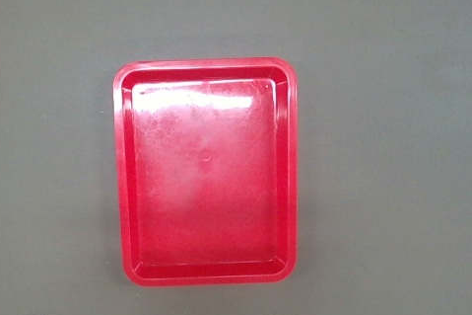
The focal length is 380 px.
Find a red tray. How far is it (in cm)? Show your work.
Position in the image: (205, 128)
Edges: (204, 61), (212, 283)
Apparent size = √((212 - 204)² + (283 - 61)²) = 222 px
Physical size ≈ 32.7 cm
Depth = focal length · physical size / apparent size = 380 · 32.7 / 222 = 56.0 cm
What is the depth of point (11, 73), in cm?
57.1
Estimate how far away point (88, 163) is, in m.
0.589
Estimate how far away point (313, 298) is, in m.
0.617
